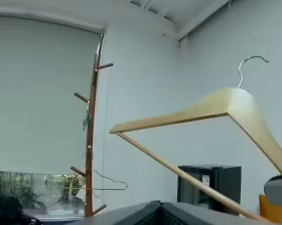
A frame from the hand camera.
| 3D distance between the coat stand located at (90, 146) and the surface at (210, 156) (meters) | 1.19 |
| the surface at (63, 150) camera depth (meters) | 1.36 |
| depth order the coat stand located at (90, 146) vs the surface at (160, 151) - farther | surface at (160, 151) |
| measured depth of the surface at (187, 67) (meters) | 1.90 |
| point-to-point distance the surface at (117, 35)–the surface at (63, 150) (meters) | 1.34 |
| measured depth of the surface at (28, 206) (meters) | 1.18 |
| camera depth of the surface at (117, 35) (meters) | 1.65 |
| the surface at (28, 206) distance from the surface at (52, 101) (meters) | 1.08 |
